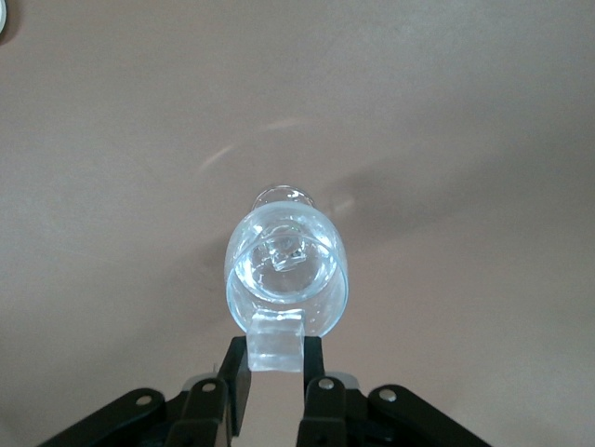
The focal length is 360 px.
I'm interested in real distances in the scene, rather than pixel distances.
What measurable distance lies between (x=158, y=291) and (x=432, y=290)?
302mm

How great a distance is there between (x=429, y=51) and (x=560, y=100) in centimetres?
14.6

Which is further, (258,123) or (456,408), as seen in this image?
(456,408)

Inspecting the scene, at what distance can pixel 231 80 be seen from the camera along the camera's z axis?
13.67 inches

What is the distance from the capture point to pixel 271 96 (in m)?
0.352

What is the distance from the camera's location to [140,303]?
0.388 m

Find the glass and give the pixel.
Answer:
[285, 279]

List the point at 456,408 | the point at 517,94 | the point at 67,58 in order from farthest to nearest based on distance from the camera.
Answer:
the point at 456,408 → the point at 517,94 → the point at 67,58

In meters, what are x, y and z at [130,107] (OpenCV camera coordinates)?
(-0.164, -0.114, 0.347)

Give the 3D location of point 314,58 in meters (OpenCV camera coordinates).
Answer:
(0.015, -0.161, 0.347)

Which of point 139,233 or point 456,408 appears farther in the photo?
point 456,408

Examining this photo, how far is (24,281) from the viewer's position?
37.7 cm

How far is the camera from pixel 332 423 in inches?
3.61

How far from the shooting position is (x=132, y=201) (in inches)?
14.40

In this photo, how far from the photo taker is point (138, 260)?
37.9 cm

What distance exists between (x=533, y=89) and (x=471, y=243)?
16.8 cm

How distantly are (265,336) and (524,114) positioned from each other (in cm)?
36.5

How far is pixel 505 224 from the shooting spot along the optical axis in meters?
0.391

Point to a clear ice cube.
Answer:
[276,347]
